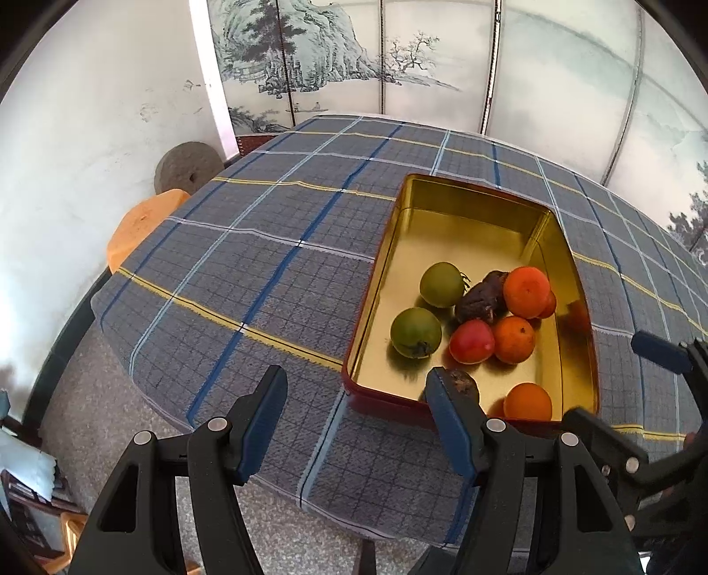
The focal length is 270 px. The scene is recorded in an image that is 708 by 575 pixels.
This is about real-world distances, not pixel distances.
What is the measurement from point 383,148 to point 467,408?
1.480 feet

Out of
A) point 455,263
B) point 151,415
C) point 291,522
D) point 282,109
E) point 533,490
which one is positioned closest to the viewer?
point 533,490

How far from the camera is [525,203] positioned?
0.243 meters

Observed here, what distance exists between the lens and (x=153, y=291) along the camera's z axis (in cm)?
24.9

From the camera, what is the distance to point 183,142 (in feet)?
3.759

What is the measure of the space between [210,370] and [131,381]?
9.9 cm

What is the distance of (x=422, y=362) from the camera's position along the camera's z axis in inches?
7.66

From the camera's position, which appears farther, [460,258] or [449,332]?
[460,258]

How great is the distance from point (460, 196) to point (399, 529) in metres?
0.310

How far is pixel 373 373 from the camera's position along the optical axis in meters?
0.191

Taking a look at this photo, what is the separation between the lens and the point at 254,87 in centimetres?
106.1

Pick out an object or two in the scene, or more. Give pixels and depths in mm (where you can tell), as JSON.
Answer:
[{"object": "orange stool", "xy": [141, 220], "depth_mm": 623}, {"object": "round grey stone", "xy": [188, 166], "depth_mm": 1173}, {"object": "painted folding screen", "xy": [398, 58]}, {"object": "gold tin", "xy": [468, 207], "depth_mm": 277}, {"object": "plaid-covered table", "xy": [265, 247], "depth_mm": 276}]

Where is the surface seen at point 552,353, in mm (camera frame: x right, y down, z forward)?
(173, 47, 189)

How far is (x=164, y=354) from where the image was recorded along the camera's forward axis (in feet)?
0.664

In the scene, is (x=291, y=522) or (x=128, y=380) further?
(x=291, y=522)

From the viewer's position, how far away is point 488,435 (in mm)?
68

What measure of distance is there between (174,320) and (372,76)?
1.191m

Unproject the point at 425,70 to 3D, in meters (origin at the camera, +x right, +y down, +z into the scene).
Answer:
(0.259, -0.842, 0.709)
